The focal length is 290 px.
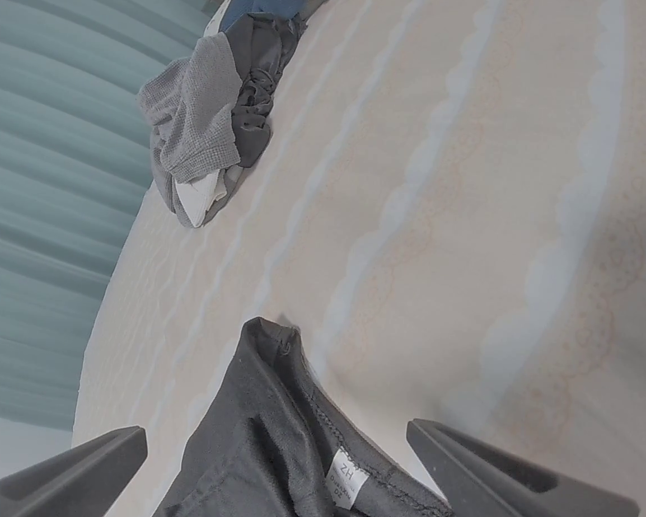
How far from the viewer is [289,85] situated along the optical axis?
0.319 meters

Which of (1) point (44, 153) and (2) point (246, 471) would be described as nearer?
(2) point (246, 471)

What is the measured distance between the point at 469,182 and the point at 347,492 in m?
0.143

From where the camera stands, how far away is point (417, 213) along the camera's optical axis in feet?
0.452

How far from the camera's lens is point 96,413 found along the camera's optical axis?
56.9 cm

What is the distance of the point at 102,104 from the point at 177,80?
1208mm

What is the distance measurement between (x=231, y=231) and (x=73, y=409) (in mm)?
2551

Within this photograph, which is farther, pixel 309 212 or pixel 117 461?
pixel 309 212

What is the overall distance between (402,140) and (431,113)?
2.2 centimetres

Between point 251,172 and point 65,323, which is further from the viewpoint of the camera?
point 65,323

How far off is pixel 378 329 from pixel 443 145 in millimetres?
96

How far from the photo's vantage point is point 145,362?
1.162 ft

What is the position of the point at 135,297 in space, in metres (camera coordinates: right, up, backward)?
(-0.416, -0.083, -0.556)

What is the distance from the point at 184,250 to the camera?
1.241 ft

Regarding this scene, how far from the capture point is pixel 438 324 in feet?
0.363

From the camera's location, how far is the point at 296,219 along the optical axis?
8.13 inches

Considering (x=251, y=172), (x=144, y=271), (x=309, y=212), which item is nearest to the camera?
(x=309, y=212)

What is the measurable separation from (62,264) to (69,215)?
302 millimetres

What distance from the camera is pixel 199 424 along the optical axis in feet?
0.655

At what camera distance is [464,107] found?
0.455ft

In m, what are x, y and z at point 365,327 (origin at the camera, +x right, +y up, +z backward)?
(0.020, -0.032, -0.134)

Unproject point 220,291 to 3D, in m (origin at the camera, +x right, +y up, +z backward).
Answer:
(-0.093, -0.030, -0.252)

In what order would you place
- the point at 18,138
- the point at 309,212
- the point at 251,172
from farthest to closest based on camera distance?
the point at 18,138, the point at 251,172, the point at 309,212
